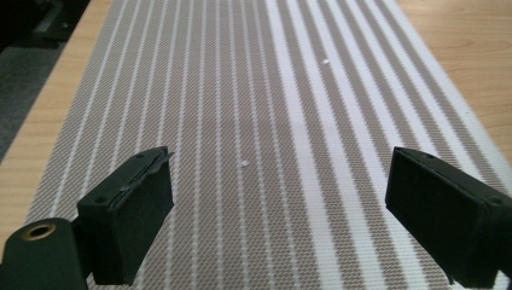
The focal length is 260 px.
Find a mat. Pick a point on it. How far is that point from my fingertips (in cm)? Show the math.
Where the fingertips would meet: at (278, 162), depth ≈ 11.4 cm
Mat: at (254, 91), depth ≈ 19.9 cm
Ahead = object depth - fingertip depth = 19.9 - 11.4 = 8.5 cm
Right of the fingertips ≈ -1.1 cm
Down from the fingertips ≈ -4.8 cm
Distance = √(ahead² + right² + down²) = √(8.5² + (-1.1)² + (-4.8)²) = 9.8 cm
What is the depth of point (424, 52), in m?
0.246
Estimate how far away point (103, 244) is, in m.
0.062
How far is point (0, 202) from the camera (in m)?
0.141
